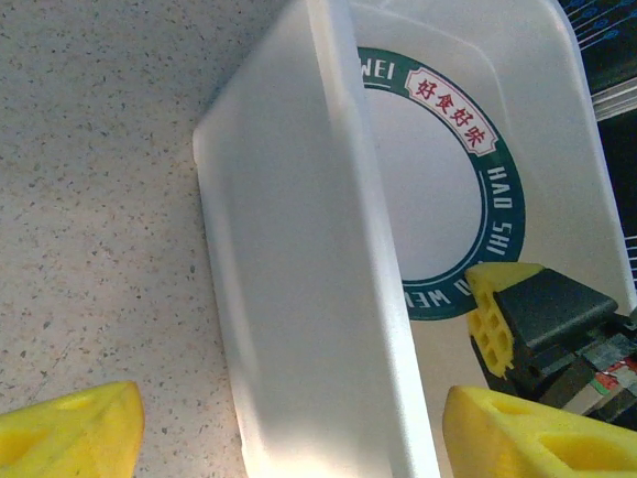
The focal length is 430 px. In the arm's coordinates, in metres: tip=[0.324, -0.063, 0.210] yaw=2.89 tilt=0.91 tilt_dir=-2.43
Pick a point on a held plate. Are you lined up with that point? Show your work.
Held plate: pixel (440, 196)
Where the gripper would land if it went straight down: (96, 371)
Gap right in the image ~ 0.177 m
Gap up in the image ~ 0.112 m
Image right, in the arm's axes = (cos(yaw), sin(yaw)) = (cos(2.89), sin(2.89)) = (-0.969, 0.249)
Image up, in the arm's axes = (-sin(yaw), cos(yaw)) = (-0.249, -0.969)
Move = gap right * image right + gap up * image up = 0.177 * (-0.969, 0.249) + 0.112 * (-0.249, -0.969) = (-0.199, -0.064) m
New position = tip + move = (0.324, -0.063) + (-0.199, -0.064) = (0.125, -0.127) m
Length of the move = sqrt((-0.199)**2 + (-0.064)**2) = 0.209 m
Lined up (within 0.02 m)? 0.209 >= 0.02, so no
